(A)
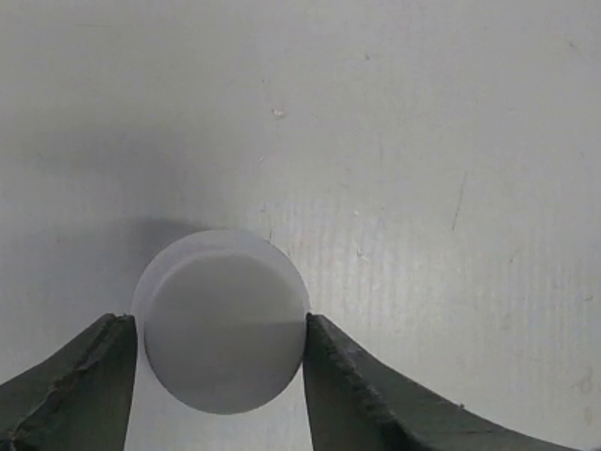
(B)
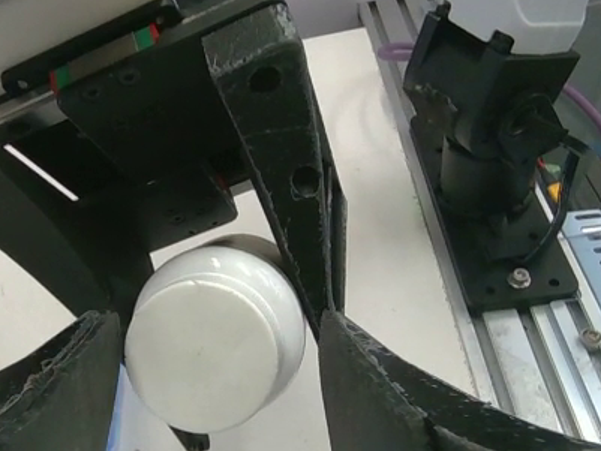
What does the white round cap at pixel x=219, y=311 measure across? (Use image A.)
42 mm
